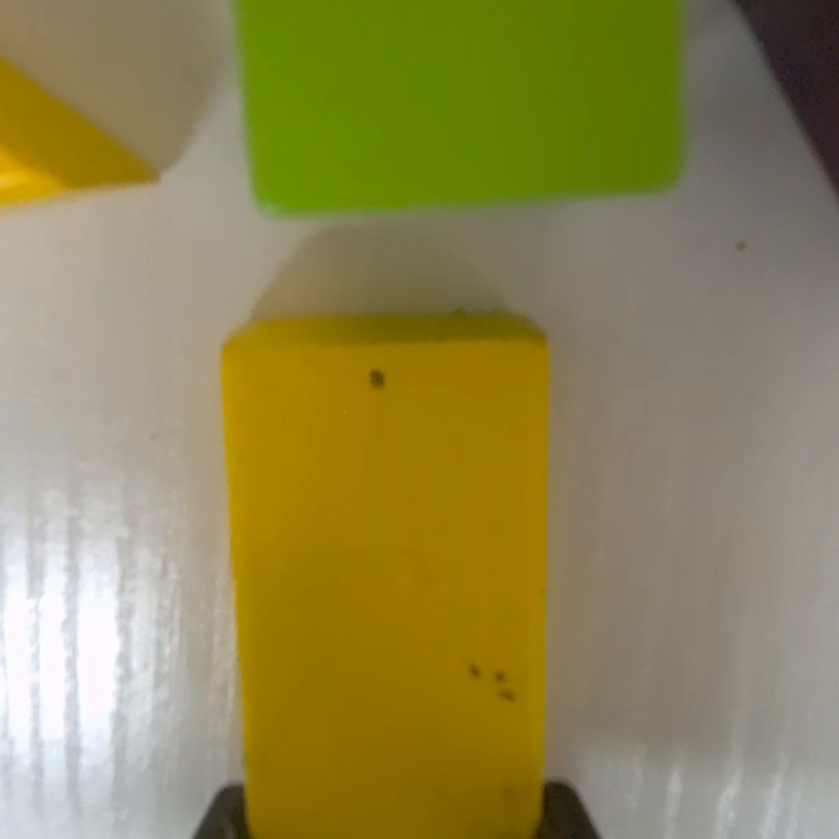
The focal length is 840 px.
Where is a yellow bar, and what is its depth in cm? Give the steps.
Position in the image: (387, 420)
Edges: (245, 723), (541, 723)
Apparent size = 541 − 245 = 296 px
Physical size ≈ 2.8 cm
Depth = focal length × physical size / apparent size = 840 × 2.8 / 296 = 7.9 cm
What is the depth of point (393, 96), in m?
0.060
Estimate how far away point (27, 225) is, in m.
0.088
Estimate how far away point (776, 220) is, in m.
0.094
